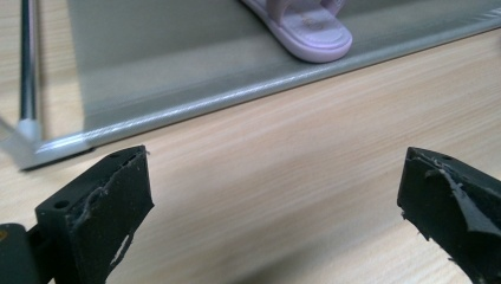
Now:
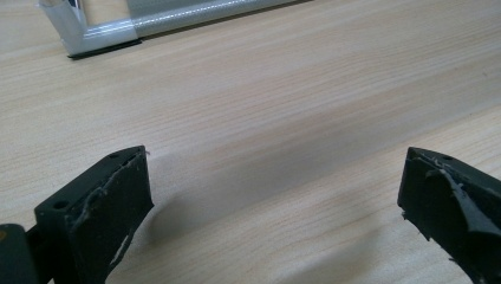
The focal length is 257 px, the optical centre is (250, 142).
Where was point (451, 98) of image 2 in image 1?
[378, 204]
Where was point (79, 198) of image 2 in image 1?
on the gripper
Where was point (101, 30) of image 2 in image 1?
[52, 145]
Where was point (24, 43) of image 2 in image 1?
out of view
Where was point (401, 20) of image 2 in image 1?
[339, 118]
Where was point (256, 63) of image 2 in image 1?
[201, 170]
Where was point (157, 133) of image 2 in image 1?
hidden
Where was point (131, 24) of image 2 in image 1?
[82, 137]
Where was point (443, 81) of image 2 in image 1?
[372, 184]
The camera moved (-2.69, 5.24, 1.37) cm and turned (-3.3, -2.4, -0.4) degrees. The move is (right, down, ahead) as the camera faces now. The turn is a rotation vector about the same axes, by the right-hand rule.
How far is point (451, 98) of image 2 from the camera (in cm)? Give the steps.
Same point in image 1: (378, 204)
Lens distortion: small
Corrected for the turn = (378, 204) rotated by (3.3, 2.4, 0.4) degrees = (390, 191)
Disparity in y = 191 - 98 = 93 px
Pixels from centre = 191 - 142 = 49 px
Depth = (focal length * move down - pixels from centre * move ahead) / disparity = (257 * 5.24 - 49 * 1.37) / 93 = (1346.68 - 67.13) / 93 = 1279.55 / 93 = 13.8 cm
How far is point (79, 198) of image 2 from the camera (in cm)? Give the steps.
Same point in image 1: it moves with the camera, so can't triangulate
Estimated depth ~ 5.9 cm
